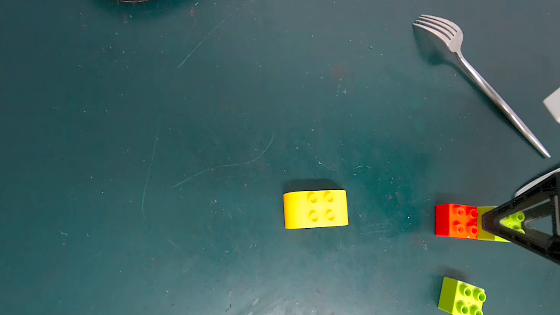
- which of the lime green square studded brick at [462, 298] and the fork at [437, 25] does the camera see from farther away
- The fork
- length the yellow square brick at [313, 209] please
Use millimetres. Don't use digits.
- Fifty-nine millimetres
